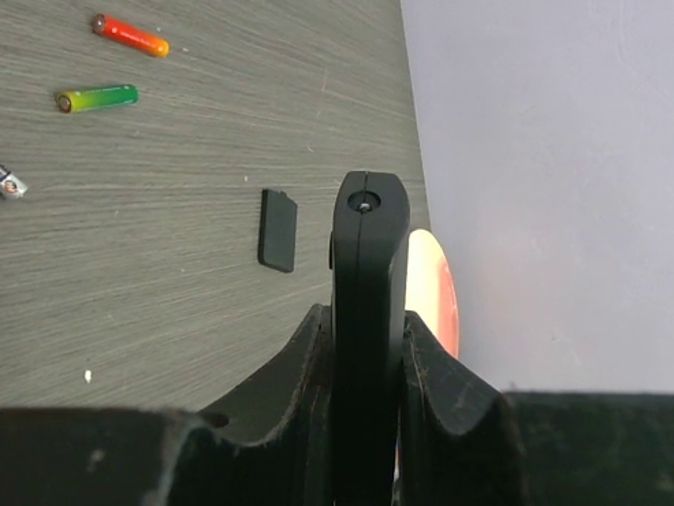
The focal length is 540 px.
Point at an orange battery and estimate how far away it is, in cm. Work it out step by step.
Pixel: (105, 26)
Edges: (92, 20), (168, 51)
Apparent span = √((168 - 92)² + (51 - 20)²) = 82 px
Actual span ≈ 4.3 cm
Distance = focal length × actual span / apparent span = 540 × 4.3 / 82 = 28.3 cm
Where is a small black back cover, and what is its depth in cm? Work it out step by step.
Pixel: (278, 208)
Edges: (275, 268), (280, 191)
Apparent span = √((280 - 275)² + (268 - 191)²) = 77 px
Actual span ≈ 5.9 cm
Distance = focal length × actual span / apparent span = 540 × 5.9 / 77 = 41.4 cm
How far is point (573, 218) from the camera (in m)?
0.685
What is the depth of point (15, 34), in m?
0.240
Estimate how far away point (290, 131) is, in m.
0.436
